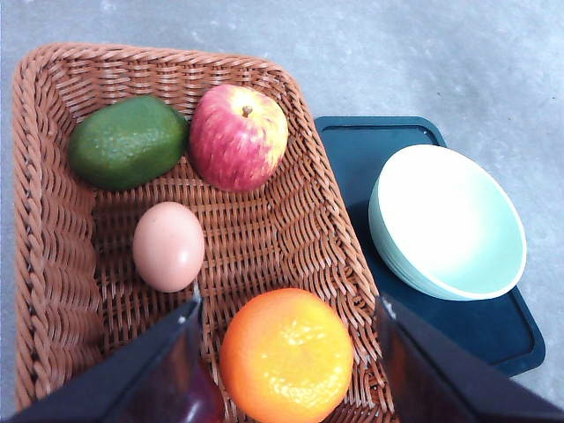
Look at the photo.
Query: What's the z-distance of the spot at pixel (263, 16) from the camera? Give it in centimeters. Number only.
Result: 46.3
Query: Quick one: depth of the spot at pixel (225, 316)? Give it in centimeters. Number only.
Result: 27.6
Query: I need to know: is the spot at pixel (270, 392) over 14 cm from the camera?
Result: Yes.
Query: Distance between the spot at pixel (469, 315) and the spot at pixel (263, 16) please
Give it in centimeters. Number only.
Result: 38.5
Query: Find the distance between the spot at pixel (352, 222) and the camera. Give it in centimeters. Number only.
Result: 36.4
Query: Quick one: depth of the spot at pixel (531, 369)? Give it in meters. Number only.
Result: 0.350
